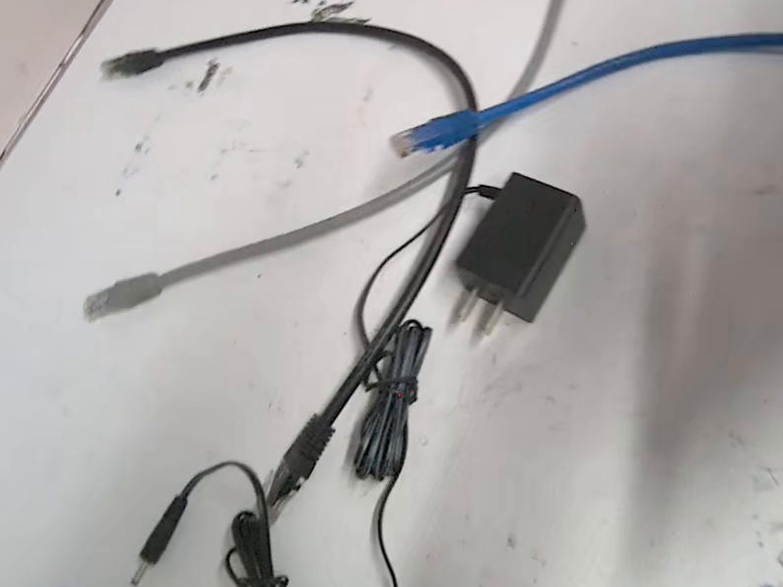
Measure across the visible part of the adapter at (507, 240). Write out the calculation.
Real span ≈ 3.9 cm
Opposite edges: (478, 224), (561, 271)
Apparent span = sqrt((561 - 478)^2 + (271 - 224)^2) = 95 px
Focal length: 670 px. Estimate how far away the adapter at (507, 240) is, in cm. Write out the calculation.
Depth = focal length * real span / apparent span = 670 * 3.9 / 95 = 27.5 cm
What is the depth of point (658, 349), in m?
0.261
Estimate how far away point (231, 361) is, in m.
0.325
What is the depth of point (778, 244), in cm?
26.5
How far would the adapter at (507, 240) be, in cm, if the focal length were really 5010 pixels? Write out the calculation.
Depth = focal length * real span / apparent span = 5010 * 3.9 / 95 = 205.7 cm
